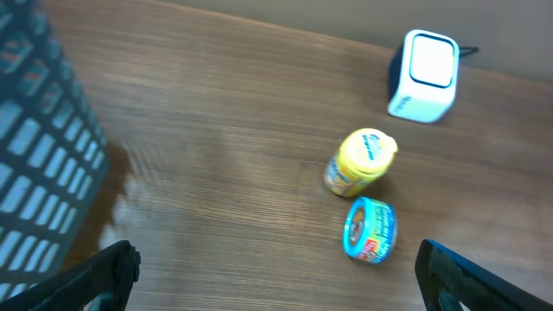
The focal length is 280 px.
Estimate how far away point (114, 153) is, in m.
0.376
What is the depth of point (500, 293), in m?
0.061
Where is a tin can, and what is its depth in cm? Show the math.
Pixel: (371, 224)
Opposite edges: (362, 260), (378, 201)
Span in pixels = sqrt((378 - 362)**2 + (260 - 201)**2) = 61 px
Physical span ~ 6.9 cm
Depth = focal length * physical span / span in pixels = 280 * 6.9 / 61 = 31.7 cm
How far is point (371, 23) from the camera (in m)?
0.530
